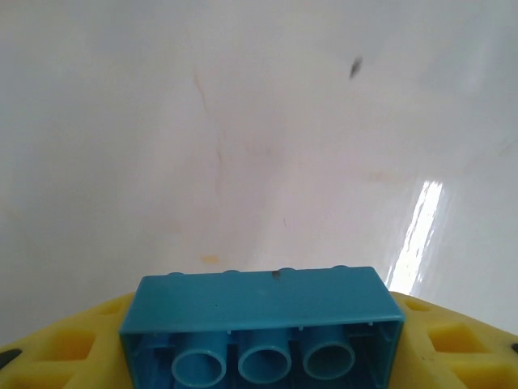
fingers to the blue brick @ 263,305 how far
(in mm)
roughly 22 mm
